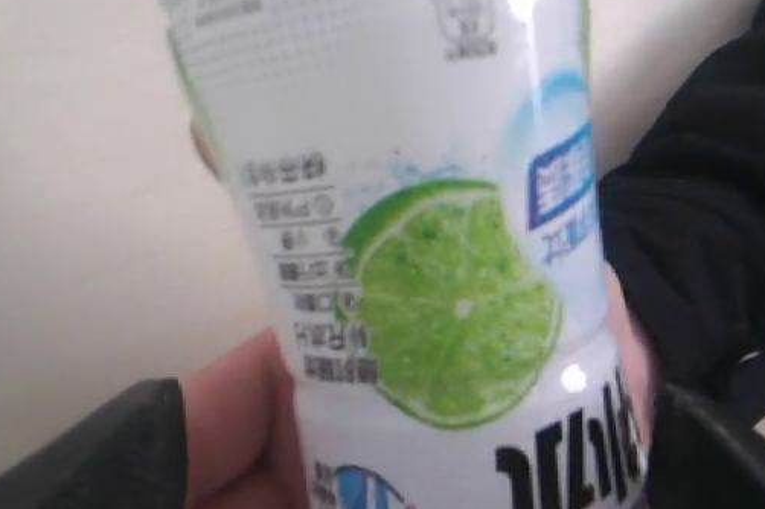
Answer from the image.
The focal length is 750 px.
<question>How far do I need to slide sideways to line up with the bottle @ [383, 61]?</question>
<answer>Left by 6 millimeters</answer>
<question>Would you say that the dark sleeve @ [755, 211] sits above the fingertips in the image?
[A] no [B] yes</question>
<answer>[B] yes</answer>
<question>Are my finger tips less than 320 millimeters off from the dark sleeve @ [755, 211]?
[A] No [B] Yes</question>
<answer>[B] Yes</answer>
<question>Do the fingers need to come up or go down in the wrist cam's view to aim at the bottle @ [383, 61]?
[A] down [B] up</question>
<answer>[B] up</answer>
